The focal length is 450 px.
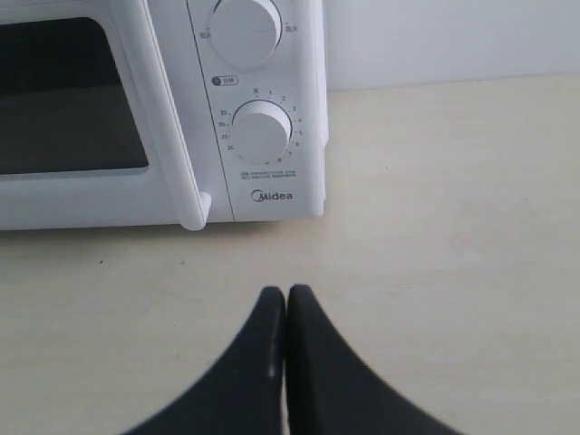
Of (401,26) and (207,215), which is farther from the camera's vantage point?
(401,26)

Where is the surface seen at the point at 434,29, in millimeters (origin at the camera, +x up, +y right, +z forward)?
(221, 191, 589)

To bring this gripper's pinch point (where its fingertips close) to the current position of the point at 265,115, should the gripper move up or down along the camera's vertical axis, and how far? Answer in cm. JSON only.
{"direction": "up", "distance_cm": 9.0}

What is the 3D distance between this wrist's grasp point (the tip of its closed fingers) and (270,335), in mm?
32

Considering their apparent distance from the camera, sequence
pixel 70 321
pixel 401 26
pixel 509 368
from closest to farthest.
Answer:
pixel 509 368 < pixel 70 321 < pixel 401 26

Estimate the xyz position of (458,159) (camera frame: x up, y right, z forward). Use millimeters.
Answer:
(42, 178, 471)

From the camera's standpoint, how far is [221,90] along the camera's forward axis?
1.050 ft

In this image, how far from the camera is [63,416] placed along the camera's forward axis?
0.934 feet

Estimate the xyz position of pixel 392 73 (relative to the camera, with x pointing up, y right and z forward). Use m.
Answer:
(0.176, 0.147, 0.630)

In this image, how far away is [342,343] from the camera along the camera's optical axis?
85 mm

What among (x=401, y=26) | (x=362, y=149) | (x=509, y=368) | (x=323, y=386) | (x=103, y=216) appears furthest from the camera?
(x=401, y=26)

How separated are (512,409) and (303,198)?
0.202 meters

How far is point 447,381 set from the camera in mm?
274

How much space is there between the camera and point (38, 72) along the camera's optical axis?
33.4 centimetres

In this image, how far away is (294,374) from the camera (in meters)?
0.094

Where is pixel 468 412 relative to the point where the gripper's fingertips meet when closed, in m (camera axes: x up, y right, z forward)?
(-0.090, 0.103, 0.137)

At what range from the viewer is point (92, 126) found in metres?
0.360

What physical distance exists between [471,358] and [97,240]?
33.5cm

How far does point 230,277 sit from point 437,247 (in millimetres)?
171

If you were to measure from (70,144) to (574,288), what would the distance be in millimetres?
402

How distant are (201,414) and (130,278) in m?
0.341

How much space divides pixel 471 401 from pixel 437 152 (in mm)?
284

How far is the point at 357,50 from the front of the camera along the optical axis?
614 millimetres

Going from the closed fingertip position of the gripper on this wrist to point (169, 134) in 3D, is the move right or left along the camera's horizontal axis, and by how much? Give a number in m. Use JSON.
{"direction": "left", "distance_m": 0.082}

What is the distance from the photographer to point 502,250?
35.7cm

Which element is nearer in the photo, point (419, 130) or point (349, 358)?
point (349, 358)

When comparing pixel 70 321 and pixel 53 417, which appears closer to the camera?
pixel 53 417
